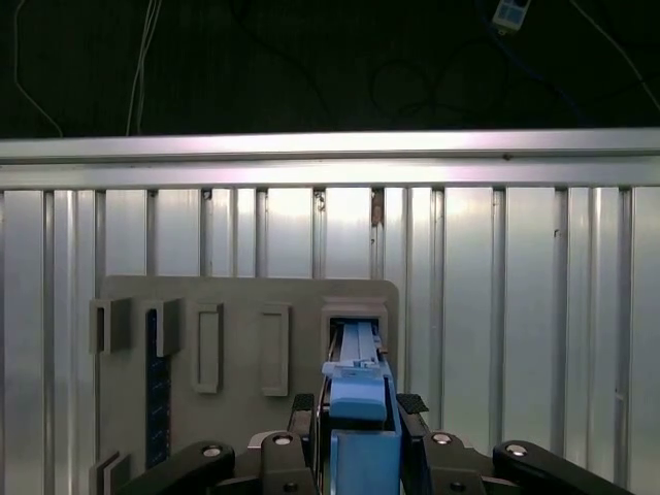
The camera depth at the blue carrier rail at (361, 434) is 117 millimetres.
Of point (174, 111) and point (170, 463), the one with the larger depth is point (174, 111).
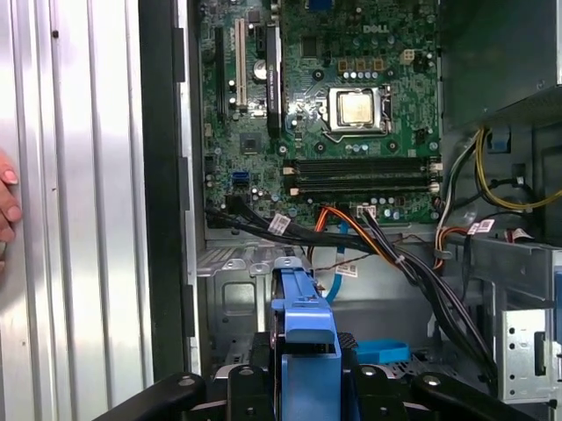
The camera depth at the motherboard at (351, 105) is 355 millimetres.
Of point (450, 194) and point (521, 94), the one with the larger depth is point (450, 194).
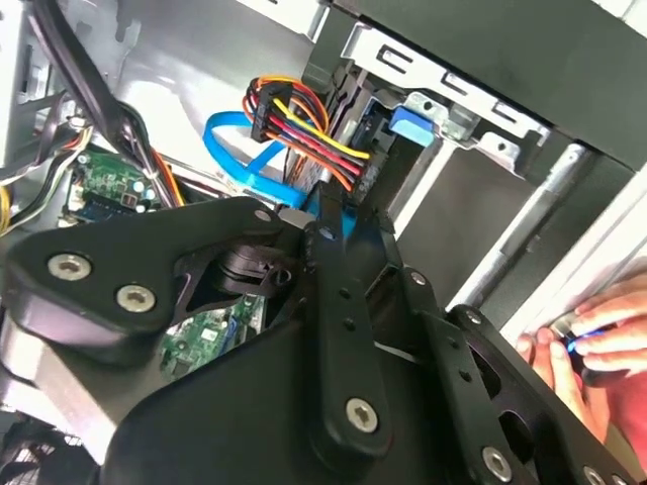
The camera depth at the disk at (558, 325) is 414 millimetres.
Of point (501, 391) and point (501, 439), the one with the larger depth is point (501, 391).
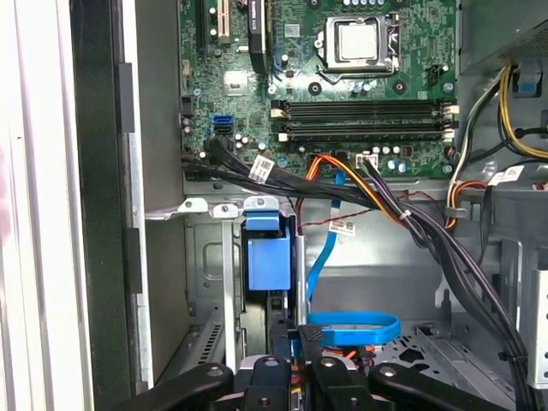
The camera depth at the drive cage at (205, 257) is 329 millimetres.
Of the disk at (265, 265) and point (163, 88), the one with the larger depth is point (163, 88).
